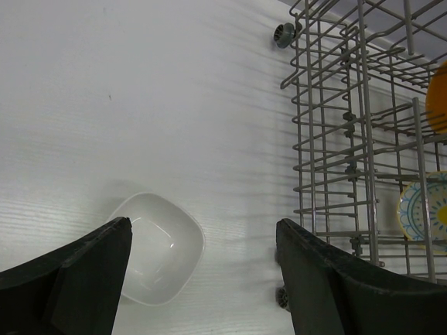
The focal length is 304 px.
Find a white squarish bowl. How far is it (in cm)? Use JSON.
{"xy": [156, 248], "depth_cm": 34.3}
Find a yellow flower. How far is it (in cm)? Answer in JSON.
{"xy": [438, 213], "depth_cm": 47.0}
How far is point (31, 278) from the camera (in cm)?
7.4
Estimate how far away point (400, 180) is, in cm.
49.3
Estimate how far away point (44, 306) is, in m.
0.074
